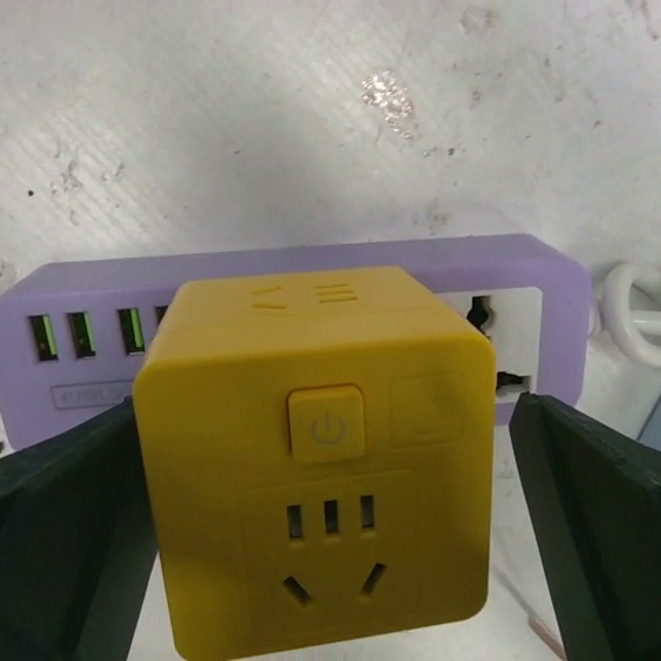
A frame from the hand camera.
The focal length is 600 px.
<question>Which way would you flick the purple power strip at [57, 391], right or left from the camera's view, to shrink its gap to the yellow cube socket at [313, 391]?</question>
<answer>right</answer>
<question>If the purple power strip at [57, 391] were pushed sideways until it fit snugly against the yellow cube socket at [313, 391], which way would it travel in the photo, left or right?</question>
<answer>right</answer>
